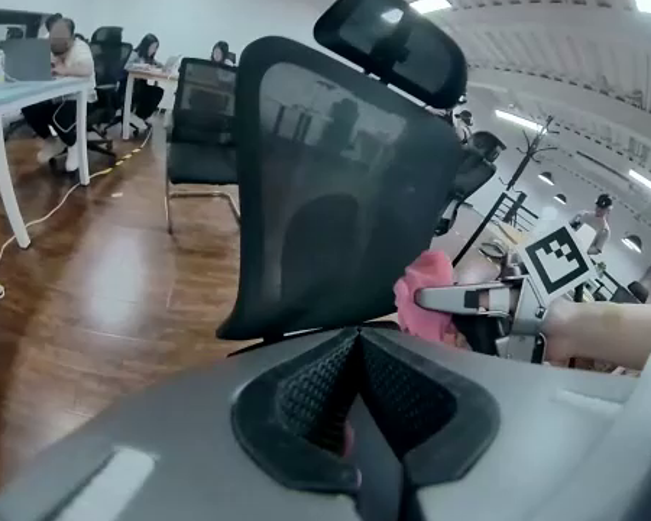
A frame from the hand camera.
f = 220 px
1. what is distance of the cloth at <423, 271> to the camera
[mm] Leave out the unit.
265
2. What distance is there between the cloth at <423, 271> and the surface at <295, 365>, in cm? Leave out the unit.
23.1
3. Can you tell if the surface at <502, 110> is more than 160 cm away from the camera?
yes
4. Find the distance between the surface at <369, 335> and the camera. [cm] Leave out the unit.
10.2
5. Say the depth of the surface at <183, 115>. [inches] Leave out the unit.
39.5
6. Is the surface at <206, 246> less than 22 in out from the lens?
no
